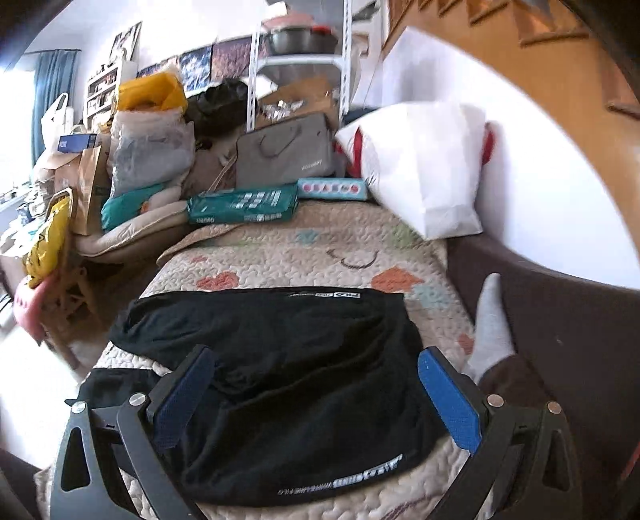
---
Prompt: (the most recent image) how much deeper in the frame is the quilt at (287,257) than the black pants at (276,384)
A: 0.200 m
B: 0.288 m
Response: B

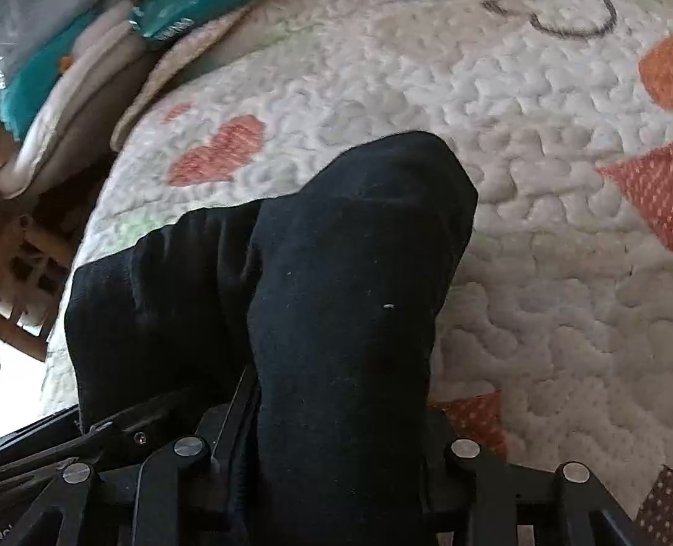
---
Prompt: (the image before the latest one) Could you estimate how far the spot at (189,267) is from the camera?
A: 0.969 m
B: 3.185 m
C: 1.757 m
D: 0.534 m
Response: D

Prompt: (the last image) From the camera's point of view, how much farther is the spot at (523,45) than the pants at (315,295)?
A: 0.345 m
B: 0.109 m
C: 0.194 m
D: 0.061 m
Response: B

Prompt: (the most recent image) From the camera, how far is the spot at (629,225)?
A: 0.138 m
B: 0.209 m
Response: A

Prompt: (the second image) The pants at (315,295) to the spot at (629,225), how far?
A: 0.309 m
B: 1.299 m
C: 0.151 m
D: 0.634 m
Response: C

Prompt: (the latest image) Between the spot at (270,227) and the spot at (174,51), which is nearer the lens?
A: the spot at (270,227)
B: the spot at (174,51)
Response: A

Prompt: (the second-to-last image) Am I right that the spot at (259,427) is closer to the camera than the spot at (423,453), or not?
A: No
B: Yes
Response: A

